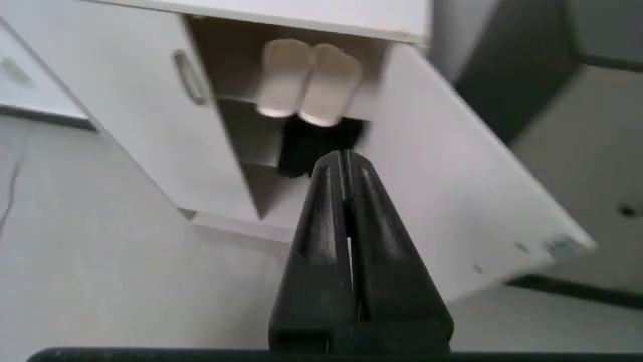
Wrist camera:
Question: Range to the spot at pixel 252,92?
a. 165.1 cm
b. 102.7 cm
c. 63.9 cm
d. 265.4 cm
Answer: c.

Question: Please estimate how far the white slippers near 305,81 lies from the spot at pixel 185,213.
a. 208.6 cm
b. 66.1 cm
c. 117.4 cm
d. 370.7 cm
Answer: b.

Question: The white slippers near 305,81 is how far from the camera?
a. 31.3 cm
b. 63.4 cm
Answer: b.

